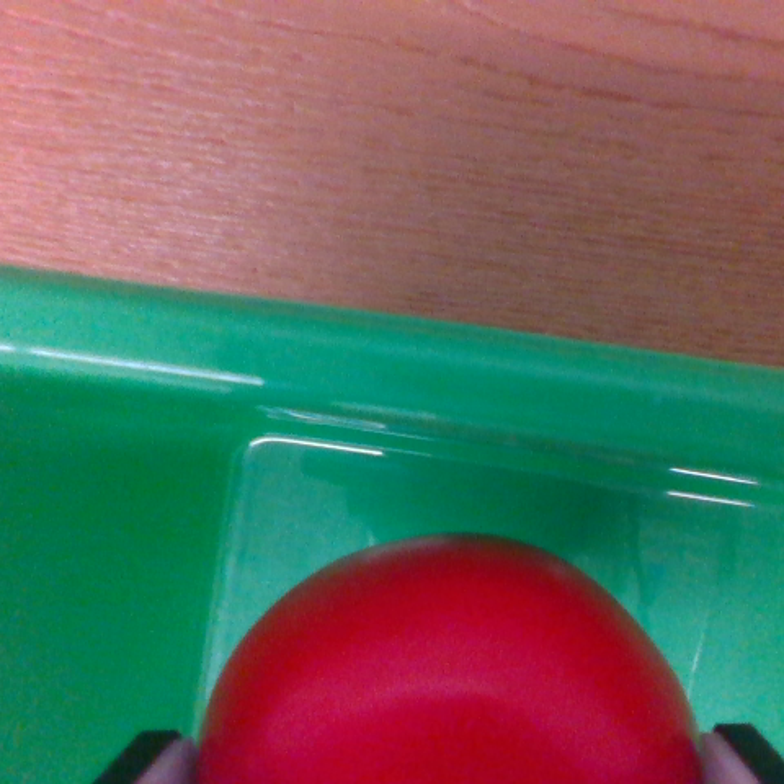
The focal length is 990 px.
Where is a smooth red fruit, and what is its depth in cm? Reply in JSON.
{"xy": [448, 686], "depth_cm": 12.5}
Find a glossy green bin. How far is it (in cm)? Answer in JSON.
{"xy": [72, 539], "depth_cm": 18.5}
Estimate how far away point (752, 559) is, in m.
0.249
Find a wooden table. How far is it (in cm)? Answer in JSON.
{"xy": [448, 147], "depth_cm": 24.5}
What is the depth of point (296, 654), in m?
0.133
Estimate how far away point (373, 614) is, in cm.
13.3
